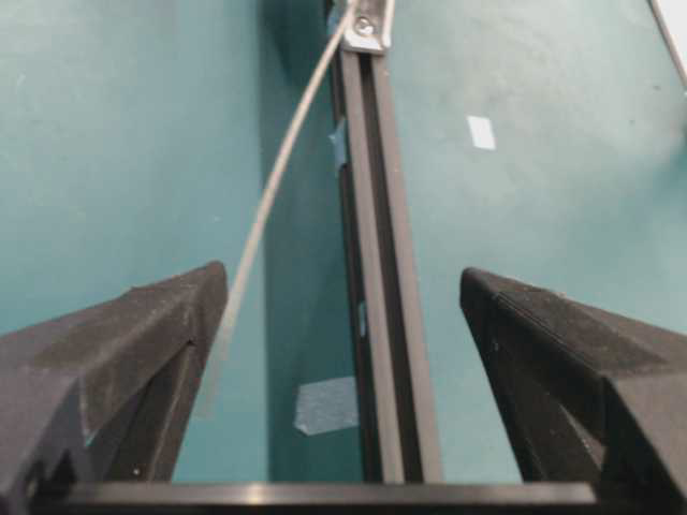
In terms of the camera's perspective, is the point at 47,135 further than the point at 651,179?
No

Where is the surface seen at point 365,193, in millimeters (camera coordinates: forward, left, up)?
(244, -12, 21)

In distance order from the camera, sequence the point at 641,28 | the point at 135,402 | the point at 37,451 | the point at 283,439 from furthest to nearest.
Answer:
the point at 641,28 → the point at 283,439 → the point at 135,402 → the point at 37,451

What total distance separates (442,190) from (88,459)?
0.755 feet

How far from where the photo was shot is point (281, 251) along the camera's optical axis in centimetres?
26.7

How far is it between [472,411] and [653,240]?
13.2 centimetres

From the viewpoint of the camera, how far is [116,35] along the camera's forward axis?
0.29 metres

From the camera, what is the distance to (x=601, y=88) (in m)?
0.36

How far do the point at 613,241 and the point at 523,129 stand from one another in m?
0.07

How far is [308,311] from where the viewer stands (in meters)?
0.26

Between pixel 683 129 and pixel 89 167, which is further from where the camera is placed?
pixel 683 129

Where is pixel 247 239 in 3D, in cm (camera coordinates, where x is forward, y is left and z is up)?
(26.4, 3.3, 0.5)

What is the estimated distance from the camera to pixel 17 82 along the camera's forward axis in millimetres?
270

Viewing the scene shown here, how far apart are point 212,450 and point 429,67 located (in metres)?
0.21

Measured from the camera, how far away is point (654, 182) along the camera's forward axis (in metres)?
0.33

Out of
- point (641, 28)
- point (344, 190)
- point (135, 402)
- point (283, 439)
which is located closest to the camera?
point (135, 402)

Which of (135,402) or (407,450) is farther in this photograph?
(407,450)

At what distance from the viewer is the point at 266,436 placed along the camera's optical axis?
9.17 inches

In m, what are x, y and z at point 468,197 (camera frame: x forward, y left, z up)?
(0.302, -0.060, 0.024)

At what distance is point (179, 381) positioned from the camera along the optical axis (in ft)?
0.45

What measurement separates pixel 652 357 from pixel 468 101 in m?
0.25

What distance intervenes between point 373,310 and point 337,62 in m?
0.11

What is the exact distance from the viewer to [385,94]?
0.27 metres
